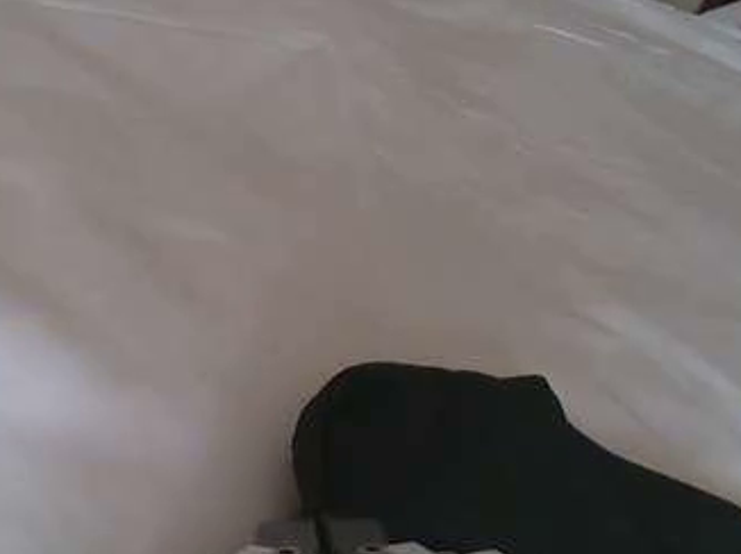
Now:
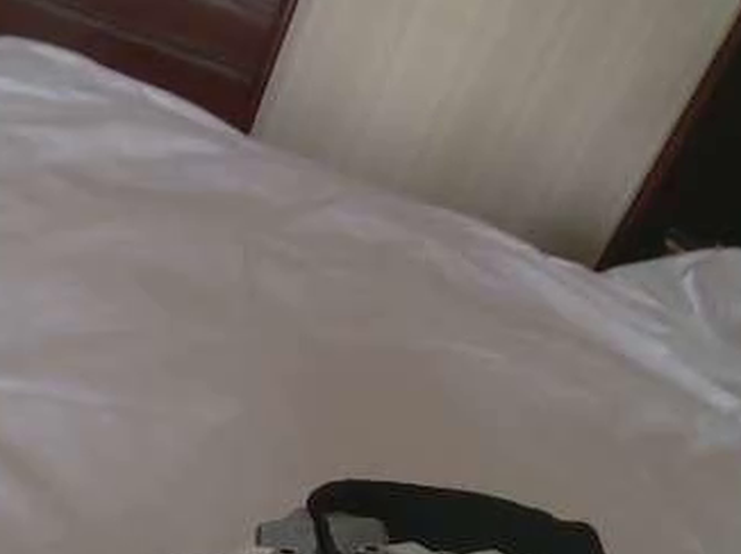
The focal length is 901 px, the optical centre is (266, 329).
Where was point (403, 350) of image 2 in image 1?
[494, 27]
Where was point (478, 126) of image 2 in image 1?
out of view
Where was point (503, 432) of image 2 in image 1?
[605, 100]
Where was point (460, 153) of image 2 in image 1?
out of view
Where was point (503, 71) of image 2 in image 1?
out of view
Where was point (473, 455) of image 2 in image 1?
[576, 113]
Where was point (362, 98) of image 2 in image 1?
out of view
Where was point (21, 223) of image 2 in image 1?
out of view
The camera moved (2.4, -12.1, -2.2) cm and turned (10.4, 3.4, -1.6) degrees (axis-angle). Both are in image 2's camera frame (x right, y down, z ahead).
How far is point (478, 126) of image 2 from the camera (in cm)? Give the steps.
Match in image 1: out of view, so can't triangulate
Depth by eye ≈ 331.5 cm
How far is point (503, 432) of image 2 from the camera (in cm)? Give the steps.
Match in image 1: (605, 100)
Lens distortion: small
Corrected for the turn = (605, 100) rotated by (-10.4, -3.4, 1.6) degrees = (541, 279)
Parallax in y = 279 − 432 = -153 px
Pixels from centre = 279 − 329 = -50 px
Depth = (focal length × move down − pixels from centre × move ahead) ÷ parallax = (901 × (-12.1) − (-50) × (-2.2)) ÷ (-153) = (-10902.1 − 110) ÷ (-153) = -11012.1 ÷ (-153) = 72.0 cm
